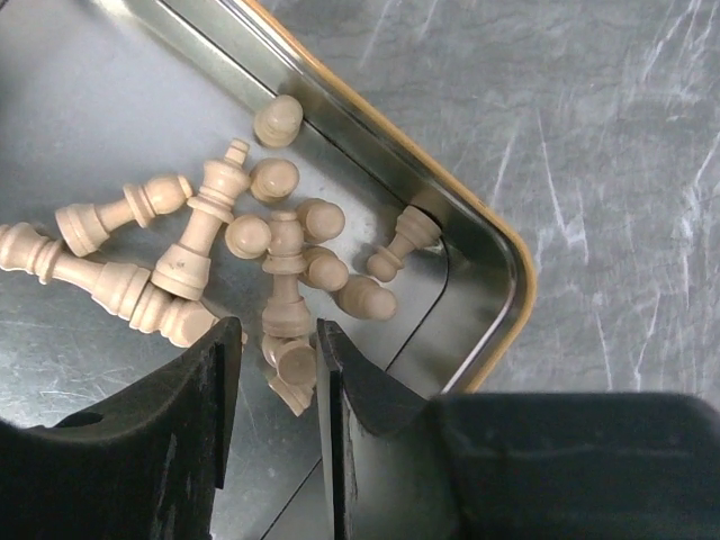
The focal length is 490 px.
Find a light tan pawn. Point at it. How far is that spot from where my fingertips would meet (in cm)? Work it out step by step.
Where the fingertips would meet: pixel (278, 329), depth ~ 14.9 cm
Light tan pawn: pixel (87, 222), depth ~ 15.2 cm
Ahead = object depth - fingertip depth = 15.2 - 14.9 = 0.3 cm
Right of the fingertips ~ -6.0 cm
Down from the fingertips ~ -3.3 cm
Straight-line distance = sqrt(ahead**2 + right**2 + down**2) = sqrt(0.3**2 + (-6.0)**2 + (-3.3)**2) = 6.9 cm
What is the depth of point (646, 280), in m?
0.215
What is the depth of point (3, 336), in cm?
16.6
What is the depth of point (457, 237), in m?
0.167
